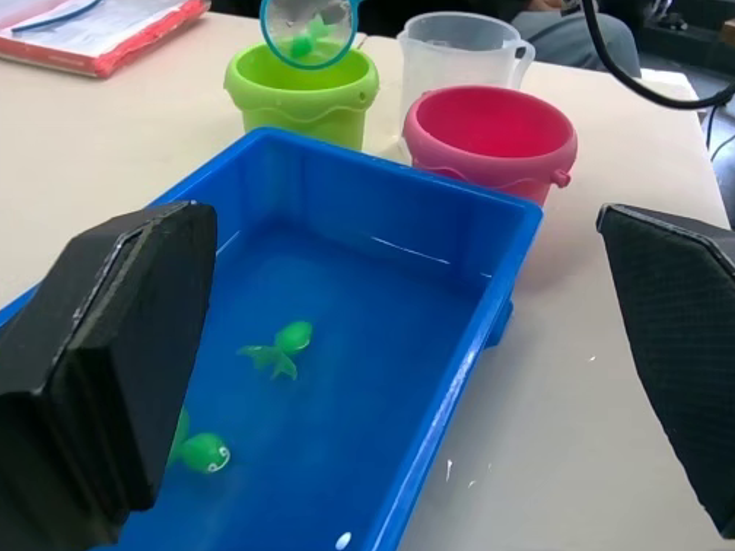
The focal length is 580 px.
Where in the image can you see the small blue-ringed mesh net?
(309, 19)

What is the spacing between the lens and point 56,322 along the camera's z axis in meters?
0.06

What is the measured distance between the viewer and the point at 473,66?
445 mm

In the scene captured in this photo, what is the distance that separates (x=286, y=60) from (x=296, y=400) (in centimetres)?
27.2

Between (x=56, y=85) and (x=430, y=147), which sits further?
(x=56, y=85)

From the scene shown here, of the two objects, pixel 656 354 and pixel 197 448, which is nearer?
pixel 656 354

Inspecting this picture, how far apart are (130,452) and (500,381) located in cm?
26.3

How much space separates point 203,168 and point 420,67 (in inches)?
8.40

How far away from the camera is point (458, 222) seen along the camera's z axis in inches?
13.39

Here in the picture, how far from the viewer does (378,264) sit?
373 mm

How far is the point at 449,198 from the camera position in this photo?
0.34 metres

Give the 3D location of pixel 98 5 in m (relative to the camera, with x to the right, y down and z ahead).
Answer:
(-0.370, -0.372, 0.765)

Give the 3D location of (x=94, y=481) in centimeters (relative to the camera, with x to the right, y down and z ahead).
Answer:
(-3.0, 2.3, 6.3)

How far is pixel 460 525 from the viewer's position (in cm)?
24.8

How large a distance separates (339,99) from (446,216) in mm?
142

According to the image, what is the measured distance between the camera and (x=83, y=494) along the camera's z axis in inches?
2.50

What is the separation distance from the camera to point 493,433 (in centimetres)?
28.3
